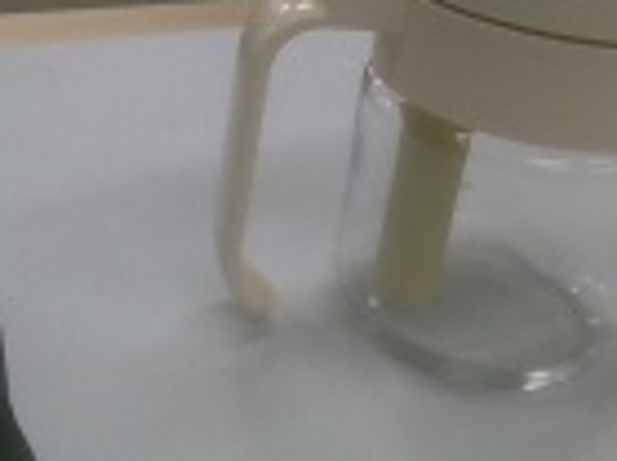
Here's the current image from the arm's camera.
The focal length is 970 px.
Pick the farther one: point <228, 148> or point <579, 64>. point <228, 148>
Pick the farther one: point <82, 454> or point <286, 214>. point <286, 214>
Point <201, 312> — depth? 26.2 centimeters
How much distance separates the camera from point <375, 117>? 23.5 centimeters
